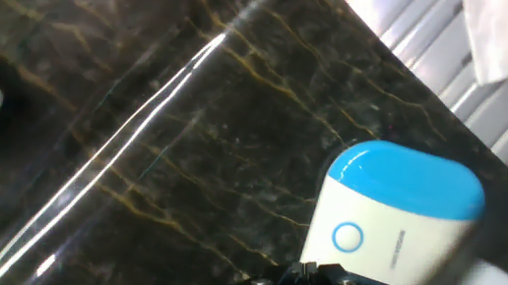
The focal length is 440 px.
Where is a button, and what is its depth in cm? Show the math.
Location: (348, 232)
Edge pixels: (332, 237), (362, 237)
Apparent size = 362 - 332 = 30 px
Actual size ~ 2.6 cm
Depth = focal length * actual size / apparent size = 440 * 2.6 / 30 = 38.1 cm
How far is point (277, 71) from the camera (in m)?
0.377
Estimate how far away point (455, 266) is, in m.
0.394
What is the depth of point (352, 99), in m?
0.395
